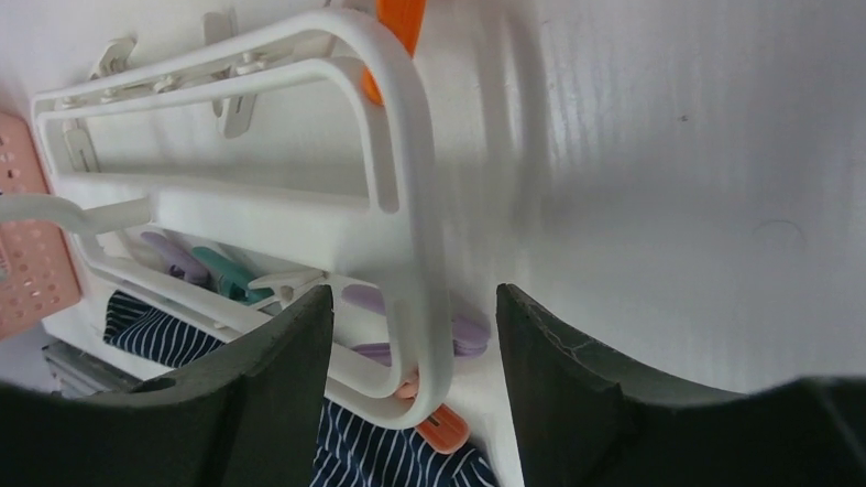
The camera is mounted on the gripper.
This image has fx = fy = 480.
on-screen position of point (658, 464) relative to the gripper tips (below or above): below
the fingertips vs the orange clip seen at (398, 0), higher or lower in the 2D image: lower
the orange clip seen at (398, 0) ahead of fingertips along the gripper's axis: 4.8cm
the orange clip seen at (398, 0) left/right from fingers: 0.4cm left
